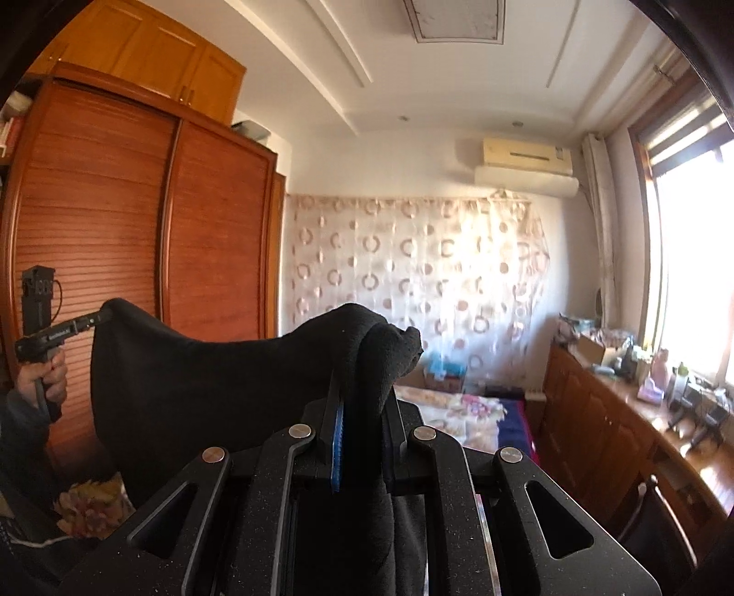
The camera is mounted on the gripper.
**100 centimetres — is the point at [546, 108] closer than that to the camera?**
No

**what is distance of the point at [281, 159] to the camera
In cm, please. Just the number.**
239

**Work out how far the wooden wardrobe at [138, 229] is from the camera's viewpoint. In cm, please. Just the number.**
82

